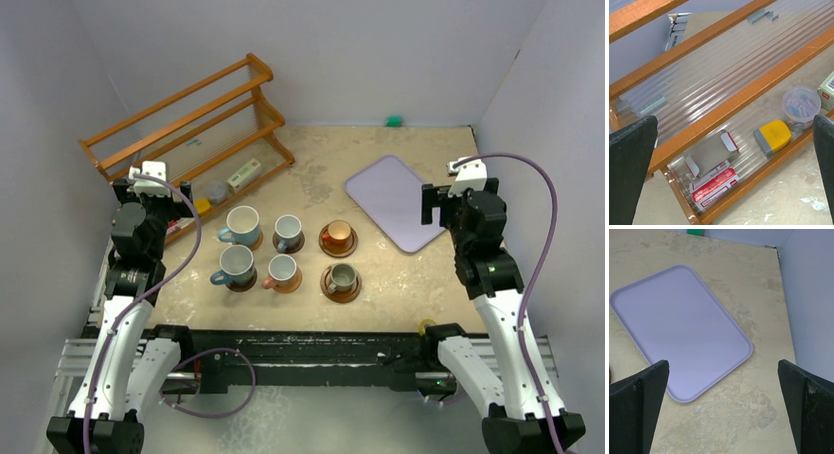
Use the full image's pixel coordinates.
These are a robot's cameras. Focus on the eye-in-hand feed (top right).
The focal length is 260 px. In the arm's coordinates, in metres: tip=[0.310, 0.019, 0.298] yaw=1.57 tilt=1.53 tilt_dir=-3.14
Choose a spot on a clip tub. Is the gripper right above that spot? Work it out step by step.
Clip tub: pixel (801, 104)
Going straight down, the gripper lands at: (772, 221)
Error right in the image ≈ 0.061 m
Error up in the image ≈ 0.155 m
Image right, in the arm's axes = (cos(yaw), sin(yaw)) = (cos(1.57), sin(1.57)) = (0.001, 1.000)
Image up, in the arm's axes = (-sin(yaw), cos(yaw)) = (-1.000, 0.001)
Move = error right × image right + error up × image up = 0.061 × (0.001, 1.000) + 0.155 × (-1.000, 0.001) = (-0.155, 0.061) m
New position = tip + move = (0.310, 0.019) + (-0.155, 0.061) = (0.155, 0.080) m
Distance to move = √((-0.155)² + 0.061²) = 0.167 m
Lined up (within 0.02 m)? 0.167 ≥ 0.02, so no
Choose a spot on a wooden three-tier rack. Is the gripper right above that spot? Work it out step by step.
Wooden three-tier rack: pixel (732, 41)
Going straight down, the gripper lands at: (772, 221)
Error right in the image ≈ -0.031 m
Error up in the image ≈ 0.199 m
Image right, in the arm's axes = (cos(yaw), sin(yaw)) = (cos(1.57), sin(1.57)) = (0.001, 1.000)
Image up, in the arm's axes = (-sin(yaw), cos(yaw)) = (-1.000, 0.001)
Move = error right × image right + error up × image up = -0.031 × (0.001, 1.000) + 0.199 × (-1.000, 0.001) = (-0.199, -0.031) m
New position = tip + move = (0.310, 0.019) + (-0.199, -0.031) = (0.111, -0.012) m
Distance to move = √((-0.199)² + (-0.031)²) = 0.201 m
Lined up (within 0.02 m)? 0.201 ≥ 0.02, so no
